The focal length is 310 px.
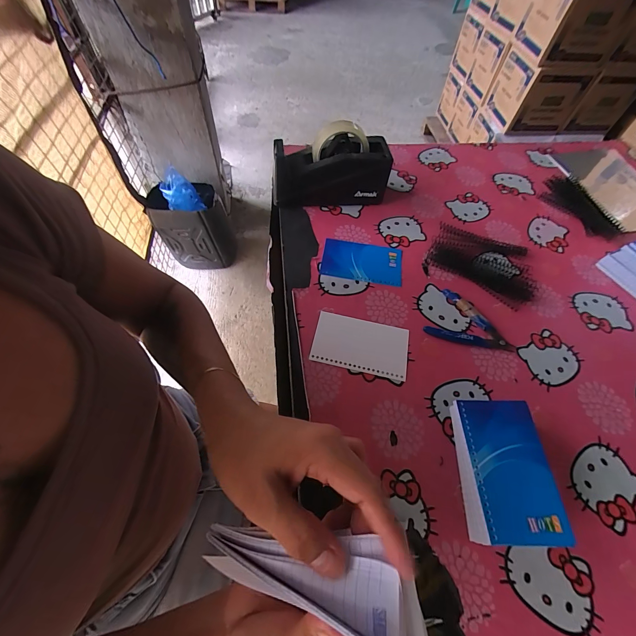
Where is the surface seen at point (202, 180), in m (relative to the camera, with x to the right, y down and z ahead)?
(-0.536, -0.639, 1.456)

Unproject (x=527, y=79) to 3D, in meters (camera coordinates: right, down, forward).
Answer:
(1.125, -1.277, 1.684)

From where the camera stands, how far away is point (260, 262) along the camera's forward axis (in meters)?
1.692

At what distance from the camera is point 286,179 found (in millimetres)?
553

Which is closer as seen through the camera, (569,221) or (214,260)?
(569,221)

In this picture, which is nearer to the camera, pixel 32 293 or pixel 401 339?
pixel 32 293

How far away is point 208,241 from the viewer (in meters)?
1.454

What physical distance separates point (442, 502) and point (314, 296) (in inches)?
11.94

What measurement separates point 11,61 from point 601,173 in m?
1.513

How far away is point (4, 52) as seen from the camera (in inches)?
28.53

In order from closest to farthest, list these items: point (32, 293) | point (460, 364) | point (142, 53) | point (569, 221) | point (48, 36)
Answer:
1. point (32, 293)
2. point (460, 364)
3. point (569, 221)
4. point (48, 36)
5. point (142, 53)

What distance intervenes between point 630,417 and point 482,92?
251.0cm

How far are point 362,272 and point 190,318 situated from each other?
277 millimetres

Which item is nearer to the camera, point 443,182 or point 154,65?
point 443,182

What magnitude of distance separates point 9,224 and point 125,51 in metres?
1.312

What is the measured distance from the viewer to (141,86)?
45.40 inches

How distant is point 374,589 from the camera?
0.168m

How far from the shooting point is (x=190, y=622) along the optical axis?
9.80 inches

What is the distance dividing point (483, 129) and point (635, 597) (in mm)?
2473

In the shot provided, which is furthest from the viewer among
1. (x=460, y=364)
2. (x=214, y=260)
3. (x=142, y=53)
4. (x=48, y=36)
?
(x=214, y=260)

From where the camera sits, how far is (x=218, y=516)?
1.441 ft

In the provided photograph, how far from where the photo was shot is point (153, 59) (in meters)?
1.092

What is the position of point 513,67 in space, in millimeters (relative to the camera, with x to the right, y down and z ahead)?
(1144, -1466, 1837)
